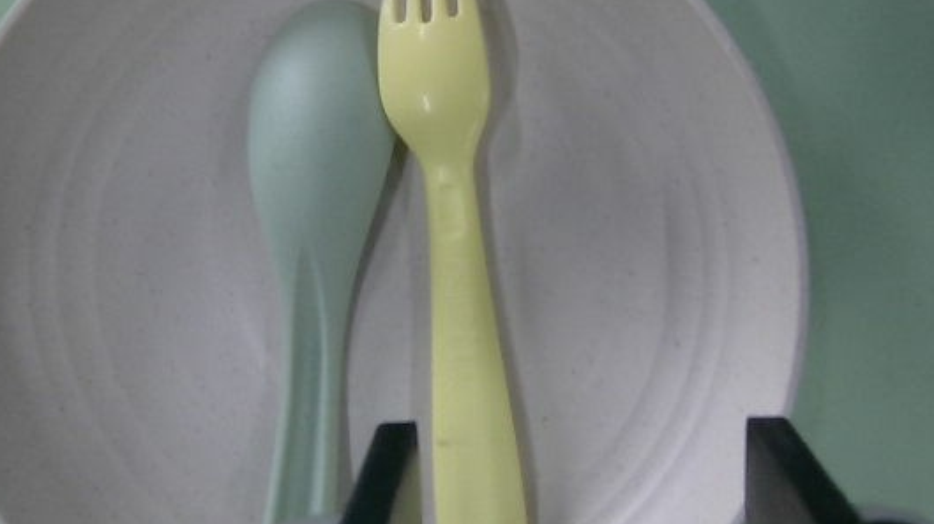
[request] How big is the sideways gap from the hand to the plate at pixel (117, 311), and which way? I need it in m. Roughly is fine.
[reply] left: 0.11m
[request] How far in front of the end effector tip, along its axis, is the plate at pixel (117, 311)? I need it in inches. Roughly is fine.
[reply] approx. 2in
